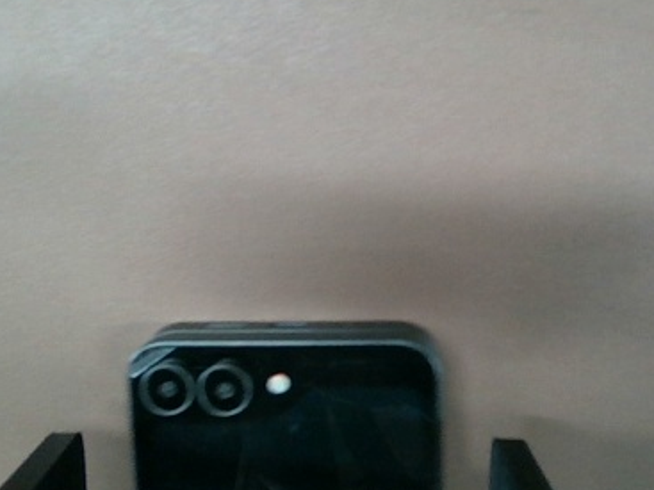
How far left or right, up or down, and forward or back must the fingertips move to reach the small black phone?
left: 0.1 centimetres, up: 0.8 centimetres and back: 0.7 centimetres
